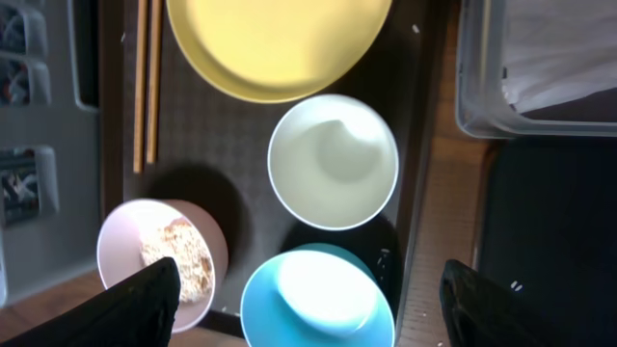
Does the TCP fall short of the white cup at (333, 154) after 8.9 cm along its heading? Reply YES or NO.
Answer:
YES
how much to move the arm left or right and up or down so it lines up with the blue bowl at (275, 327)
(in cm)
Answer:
2.7 cm to the left, then 16.4 cm down
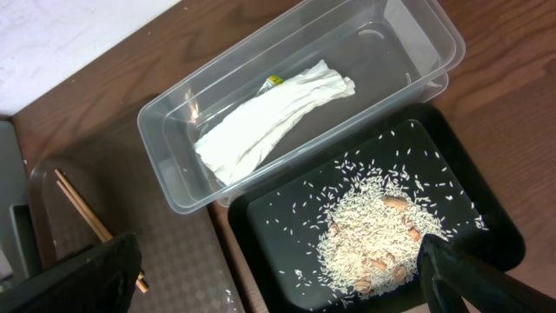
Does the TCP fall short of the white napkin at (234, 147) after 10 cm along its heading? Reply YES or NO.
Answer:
YES
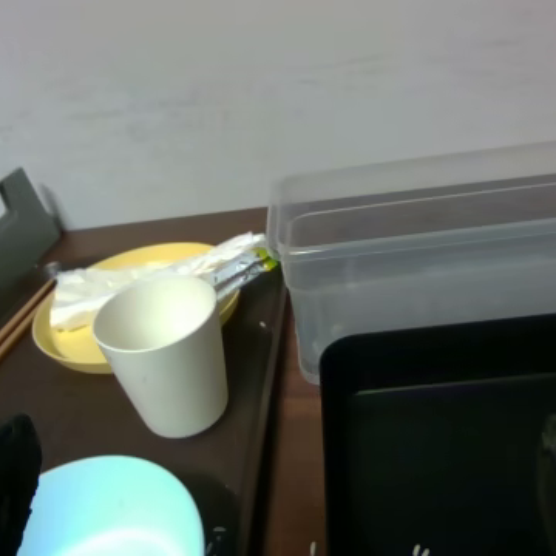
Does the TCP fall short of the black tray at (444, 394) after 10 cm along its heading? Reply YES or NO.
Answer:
YES
